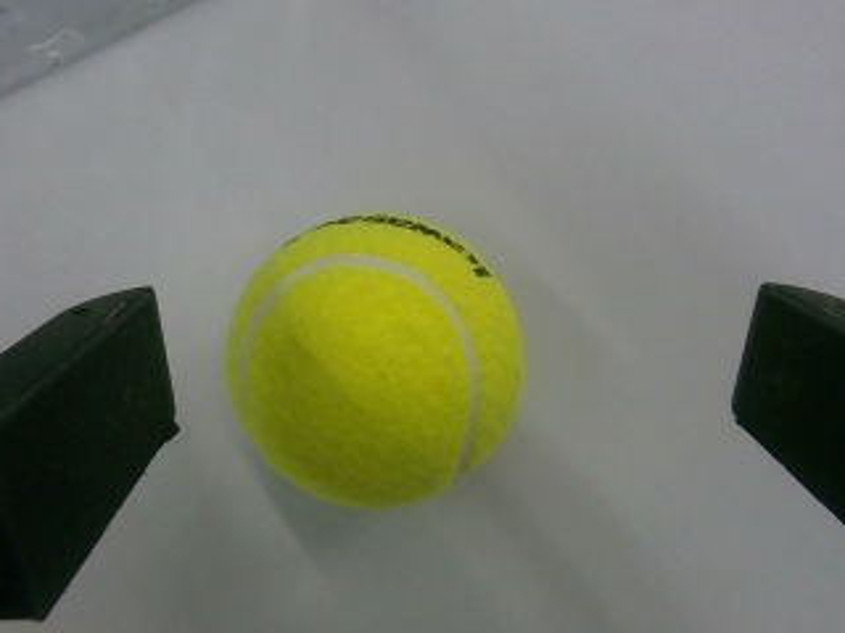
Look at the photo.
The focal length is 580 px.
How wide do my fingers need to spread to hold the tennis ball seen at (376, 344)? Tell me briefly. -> Edge to edge, the tennis ball seen at (376, 344) spans 0.059 m.
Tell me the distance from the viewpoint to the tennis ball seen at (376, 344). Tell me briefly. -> The distance between the lens and the tennis ball seen at (376, 344) is 0.104 m.
